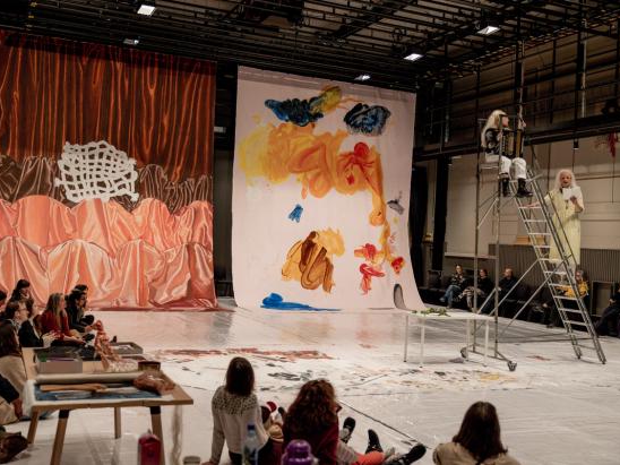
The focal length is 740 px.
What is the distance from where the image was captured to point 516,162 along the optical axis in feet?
27.7

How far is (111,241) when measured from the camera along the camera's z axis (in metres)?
12.2

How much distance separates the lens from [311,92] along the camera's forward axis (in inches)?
547

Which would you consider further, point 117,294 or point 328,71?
point 328,71

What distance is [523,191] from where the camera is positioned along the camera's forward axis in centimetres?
851

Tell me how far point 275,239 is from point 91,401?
10036 mm

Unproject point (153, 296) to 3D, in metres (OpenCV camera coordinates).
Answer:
(-2.63, 1.08, 12.33)

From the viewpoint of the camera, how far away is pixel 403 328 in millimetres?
11199

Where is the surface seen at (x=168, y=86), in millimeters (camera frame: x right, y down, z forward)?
(-2472, -2541, 12802)

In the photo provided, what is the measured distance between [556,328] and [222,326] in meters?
5.57

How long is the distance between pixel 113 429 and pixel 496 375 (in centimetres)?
417

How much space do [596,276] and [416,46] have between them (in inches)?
201

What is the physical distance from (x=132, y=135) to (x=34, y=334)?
743 centimetres

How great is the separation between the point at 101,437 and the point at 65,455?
413 millimetres

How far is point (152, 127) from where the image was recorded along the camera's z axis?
12.7 m

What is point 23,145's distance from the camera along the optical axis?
11832 mm

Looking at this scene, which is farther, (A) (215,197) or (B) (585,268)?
(A) (215,197)

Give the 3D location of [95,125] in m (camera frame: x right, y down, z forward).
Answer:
(-3.59, -1.80, 12.31)

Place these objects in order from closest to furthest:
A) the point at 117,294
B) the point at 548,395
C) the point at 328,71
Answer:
the point at 548,395 < the point at 117,294 < the point at 328,71

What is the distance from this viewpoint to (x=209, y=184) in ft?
42.8

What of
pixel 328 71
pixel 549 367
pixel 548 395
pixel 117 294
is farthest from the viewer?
pixel 328 71

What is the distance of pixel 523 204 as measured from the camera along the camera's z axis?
578 inches

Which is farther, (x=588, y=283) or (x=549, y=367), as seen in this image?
(x=588, y=283)
